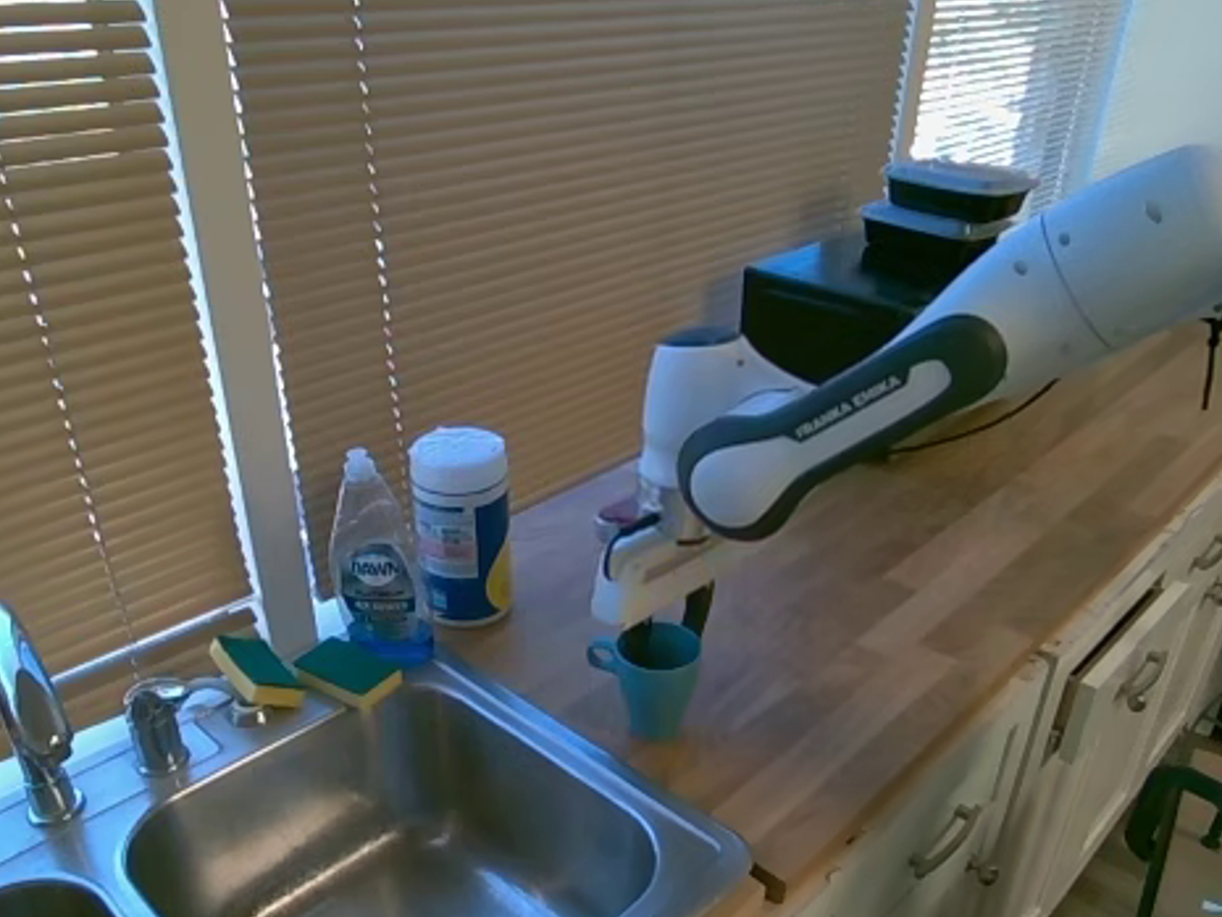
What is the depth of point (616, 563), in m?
0.932
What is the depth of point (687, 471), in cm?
82.0
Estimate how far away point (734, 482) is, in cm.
79.5
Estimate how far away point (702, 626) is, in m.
1.070
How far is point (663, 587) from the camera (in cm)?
97.6
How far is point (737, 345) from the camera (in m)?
0.883
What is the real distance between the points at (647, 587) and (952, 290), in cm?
36.2
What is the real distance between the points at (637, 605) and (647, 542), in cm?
5.9
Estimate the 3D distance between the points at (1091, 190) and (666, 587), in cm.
46.3
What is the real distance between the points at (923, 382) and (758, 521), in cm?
15.7
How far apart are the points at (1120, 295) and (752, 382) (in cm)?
28.4
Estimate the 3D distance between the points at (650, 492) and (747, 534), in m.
0.147
